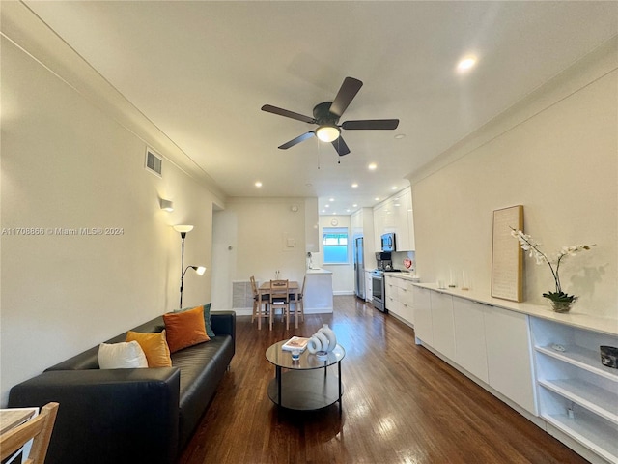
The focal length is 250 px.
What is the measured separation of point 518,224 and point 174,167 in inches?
163

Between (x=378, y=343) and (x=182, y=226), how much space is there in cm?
336

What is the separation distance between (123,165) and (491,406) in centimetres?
408

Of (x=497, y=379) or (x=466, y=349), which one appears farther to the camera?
(x=466, y=349)

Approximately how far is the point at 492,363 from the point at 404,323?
9.05ft

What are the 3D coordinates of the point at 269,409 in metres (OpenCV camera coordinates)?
(-0.36, 1.62, 2.32)

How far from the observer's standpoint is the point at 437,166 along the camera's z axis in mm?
3855

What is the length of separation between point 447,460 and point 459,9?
2.83 m

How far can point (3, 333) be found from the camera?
55.2 inches

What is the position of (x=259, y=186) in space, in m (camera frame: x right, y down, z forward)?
(-1.02, -0.94, 5.19)

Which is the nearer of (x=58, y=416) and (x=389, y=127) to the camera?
(x=58, y=416)

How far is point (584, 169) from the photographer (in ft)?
6.39

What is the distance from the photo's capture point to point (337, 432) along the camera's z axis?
2004mm

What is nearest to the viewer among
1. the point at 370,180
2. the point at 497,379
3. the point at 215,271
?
the point at 497,379

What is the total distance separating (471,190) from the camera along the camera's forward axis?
10.4ft

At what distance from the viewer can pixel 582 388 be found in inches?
72.8

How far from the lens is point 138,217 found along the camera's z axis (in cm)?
265

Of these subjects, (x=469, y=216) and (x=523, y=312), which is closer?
(x=523, y=312)

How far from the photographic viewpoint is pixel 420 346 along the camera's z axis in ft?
12.5

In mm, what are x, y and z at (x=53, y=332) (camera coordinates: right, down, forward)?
(-1706, 668, 1692)

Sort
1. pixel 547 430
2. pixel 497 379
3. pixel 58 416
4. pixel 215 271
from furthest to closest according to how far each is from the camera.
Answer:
pixel 215 271 → pixel 497 379 → pixel 547 430 → pixel 58 416

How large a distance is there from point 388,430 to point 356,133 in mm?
2902

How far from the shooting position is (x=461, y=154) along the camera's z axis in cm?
334
